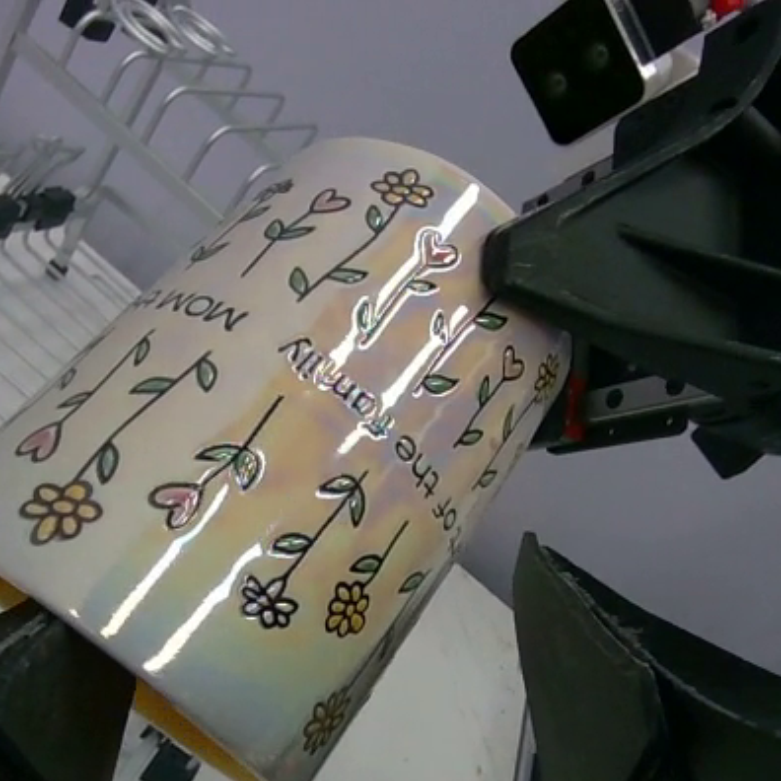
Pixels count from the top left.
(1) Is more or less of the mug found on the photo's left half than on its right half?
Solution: more
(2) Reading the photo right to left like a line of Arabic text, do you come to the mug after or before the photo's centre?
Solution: after
